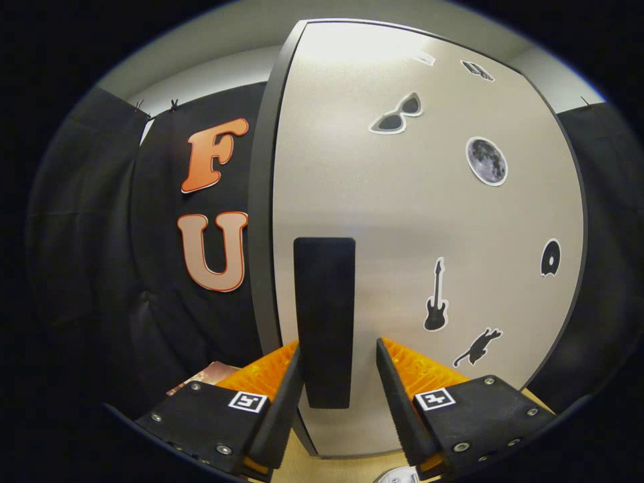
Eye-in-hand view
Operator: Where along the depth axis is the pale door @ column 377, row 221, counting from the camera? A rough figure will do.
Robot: Approx. 13 cm.
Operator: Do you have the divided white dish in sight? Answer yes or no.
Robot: No.
